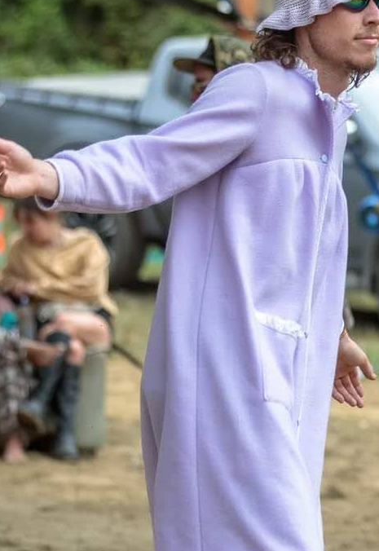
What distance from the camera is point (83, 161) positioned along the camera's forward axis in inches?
220

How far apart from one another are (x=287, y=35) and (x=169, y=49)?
1807 cm

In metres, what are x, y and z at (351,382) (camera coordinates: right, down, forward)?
(0.38, 0.25, 6.86)

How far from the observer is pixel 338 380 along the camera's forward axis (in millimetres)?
6883

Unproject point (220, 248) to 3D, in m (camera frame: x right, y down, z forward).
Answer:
(0.06, -0.05, 5.86)

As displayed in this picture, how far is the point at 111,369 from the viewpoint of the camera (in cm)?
2029

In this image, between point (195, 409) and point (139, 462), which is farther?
point (139, 462)

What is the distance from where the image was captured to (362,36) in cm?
604

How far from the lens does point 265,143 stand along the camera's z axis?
19.4ft

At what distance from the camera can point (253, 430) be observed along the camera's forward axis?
5.72 metres

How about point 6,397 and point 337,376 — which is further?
point 6,397

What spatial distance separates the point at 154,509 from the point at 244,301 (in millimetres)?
479

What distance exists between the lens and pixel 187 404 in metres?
5.76

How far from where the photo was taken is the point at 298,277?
5.93 metres

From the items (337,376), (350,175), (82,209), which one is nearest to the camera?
(82,209)

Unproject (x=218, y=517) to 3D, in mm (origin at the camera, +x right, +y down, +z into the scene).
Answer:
(57, 470, 5699)

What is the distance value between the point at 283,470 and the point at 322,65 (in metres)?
0.91

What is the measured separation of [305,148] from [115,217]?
61.8 ft

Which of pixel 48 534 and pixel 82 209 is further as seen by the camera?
pixel 48 534

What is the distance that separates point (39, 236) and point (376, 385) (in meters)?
4.39

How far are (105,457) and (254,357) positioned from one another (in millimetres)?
9593

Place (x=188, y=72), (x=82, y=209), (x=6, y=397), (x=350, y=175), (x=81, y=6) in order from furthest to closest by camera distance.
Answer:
(x=81, y=6) > (x=350, y=175) > (x=6, y=397) > (x=188, y=72) > (x=82, y=209)

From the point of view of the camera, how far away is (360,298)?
25676 mm
